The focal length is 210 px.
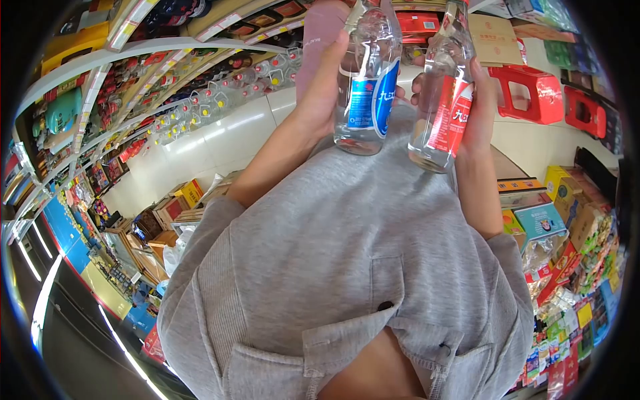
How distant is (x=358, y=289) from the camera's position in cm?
14.9

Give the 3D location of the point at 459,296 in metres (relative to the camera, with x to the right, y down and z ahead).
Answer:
(0.126, 0.082, 0.139)

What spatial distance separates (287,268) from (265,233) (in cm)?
3.9

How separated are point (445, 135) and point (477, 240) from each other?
0.14 m

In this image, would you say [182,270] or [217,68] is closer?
[182,270]

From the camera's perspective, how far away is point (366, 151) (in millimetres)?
242

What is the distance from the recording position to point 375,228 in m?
0.20

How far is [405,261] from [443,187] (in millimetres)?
158

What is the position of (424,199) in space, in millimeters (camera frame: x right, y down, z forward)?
(132, -7, 231)

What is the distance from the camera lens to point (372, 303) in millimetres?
146

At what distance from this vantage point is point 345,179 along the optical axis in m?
0.24

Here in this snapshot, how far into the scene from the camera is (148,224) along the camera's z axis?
176.8 cm

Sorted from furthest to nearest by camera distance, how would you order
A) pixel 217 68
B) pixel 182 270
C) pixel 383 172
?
1. pixel 217 68
2. pixel 383 172
3. pixel 182 270

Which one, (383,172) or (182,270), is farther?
(383,172)

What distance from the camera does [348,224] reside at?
19.8cm

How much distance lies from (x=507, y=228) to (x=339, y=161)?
687 mm

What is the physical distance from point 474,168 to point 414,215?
0.12 m

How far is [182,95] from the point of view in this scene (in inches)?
47.09

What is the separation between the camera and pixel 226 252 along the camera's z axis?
0.563 feet

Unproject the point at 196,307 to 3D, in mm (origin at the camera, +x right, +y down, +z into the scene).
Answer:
(-101, 86, 134)

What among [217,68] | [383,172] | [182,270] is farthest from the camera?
[217,68]

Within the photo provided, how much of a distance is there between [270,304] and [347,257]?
75mm
